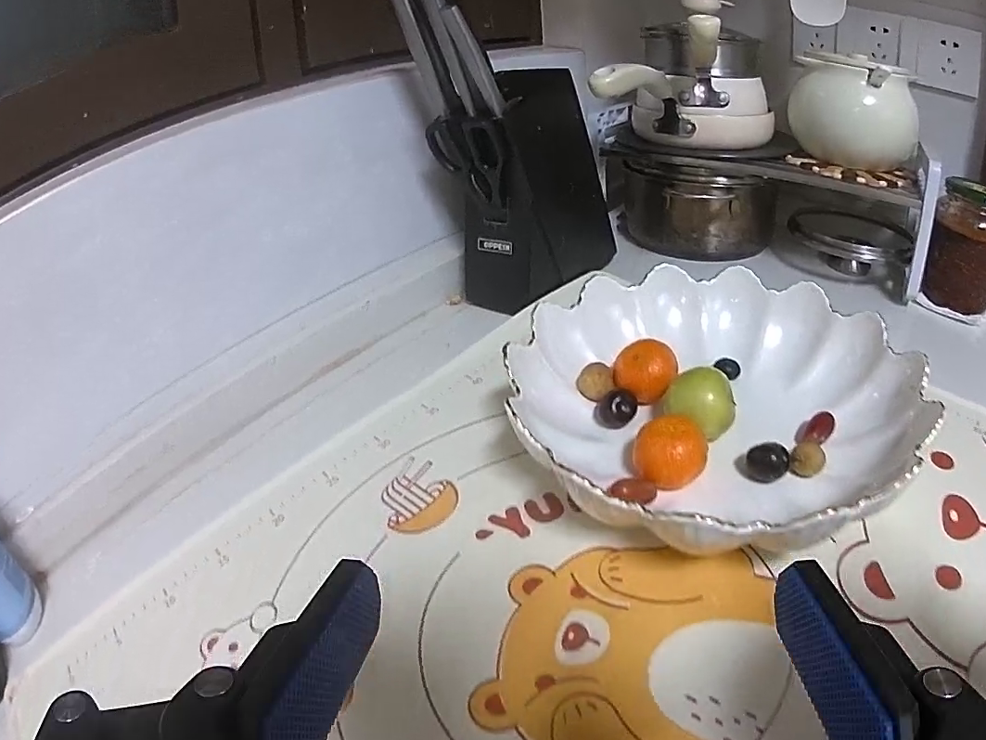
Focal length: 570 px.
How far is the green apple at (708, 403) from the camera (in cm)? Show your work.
Physical size ≈ 4.6 cm
Edges: (674, 381), (734, 419)
Apparent size = sqrt((734 - 674)^2 + (419 - 381)^2) = 71 px
Depth = focal length * physical size / apparent size = 570 * 4.6 / 71 = 36.9 cm
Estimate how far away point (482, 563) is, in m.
0.32
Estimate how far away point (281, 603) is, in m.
0.29
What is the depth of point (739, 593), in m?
0.29
